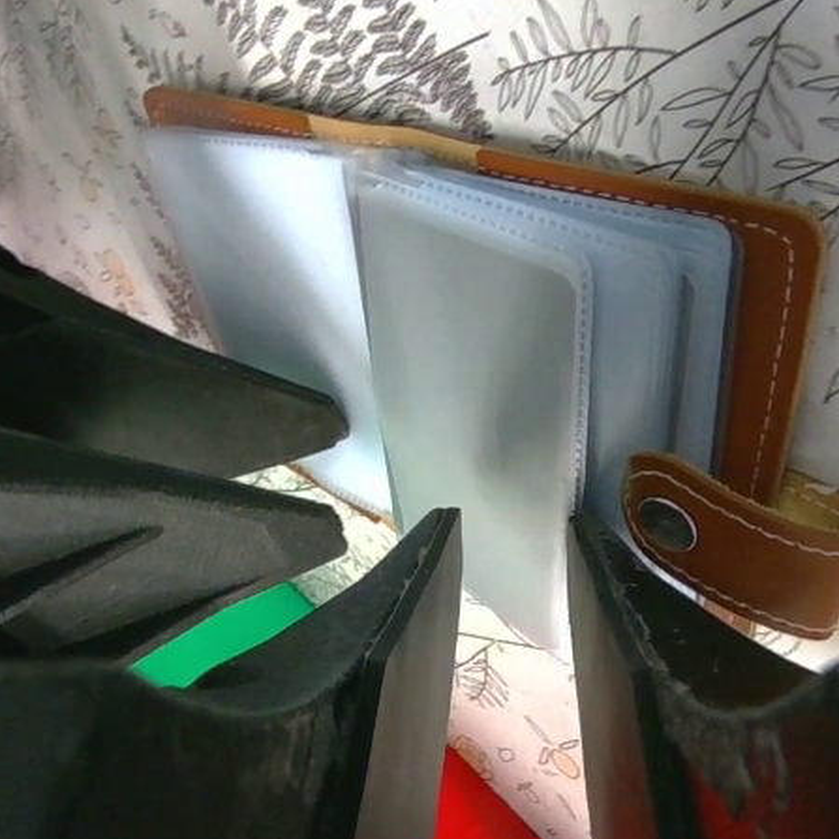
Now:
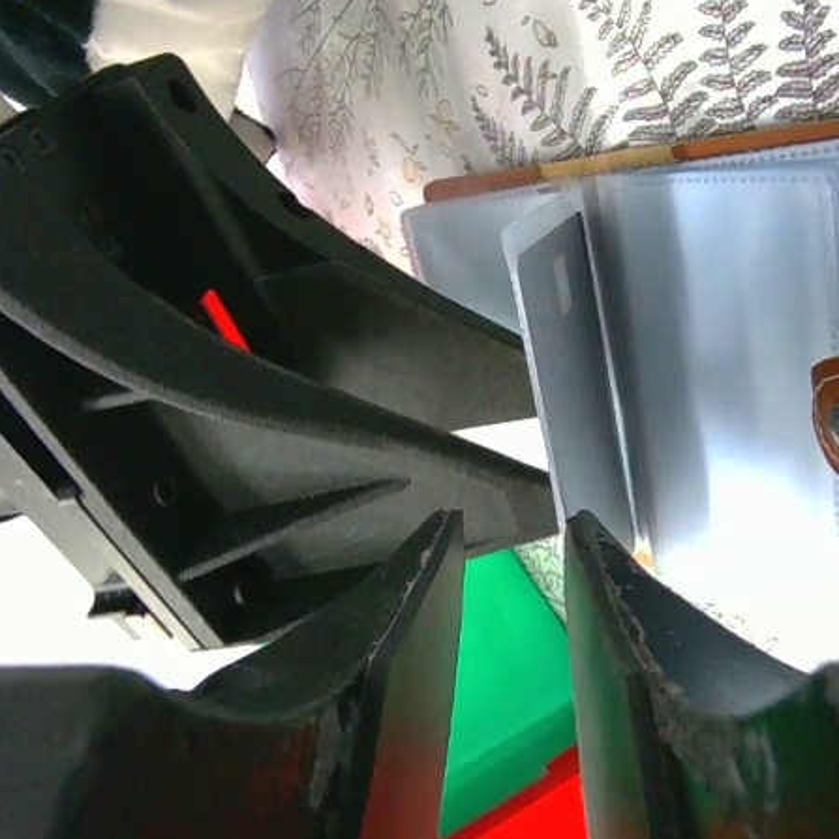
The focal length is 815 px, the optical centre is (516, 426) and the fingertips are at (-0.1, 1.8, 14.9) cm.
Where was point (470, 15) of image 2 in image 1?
[103, 15]
